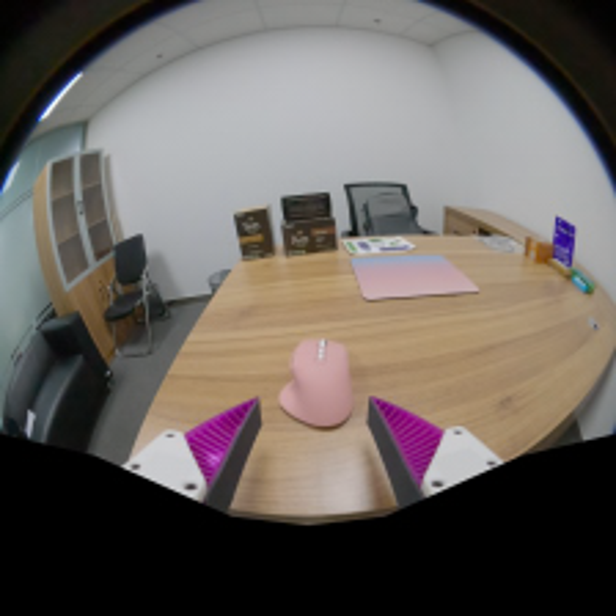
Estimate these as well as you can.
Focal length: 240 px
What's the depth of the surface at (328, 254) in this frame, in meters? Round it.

About 0.66 m from the camera.

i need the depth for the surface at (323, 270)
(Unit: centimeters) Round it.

Roughly 56 cm.

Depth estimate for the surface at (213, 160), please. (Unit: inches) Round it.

60 in.

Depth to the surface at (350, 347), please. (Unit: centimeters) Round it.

The surface at (350, 347) sits about 33 cm away.

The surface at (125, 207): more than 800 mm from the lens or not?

yes

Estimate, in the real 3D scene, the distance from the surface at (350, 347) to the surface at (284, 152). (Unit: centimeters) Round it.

Estimated: 172 cm.

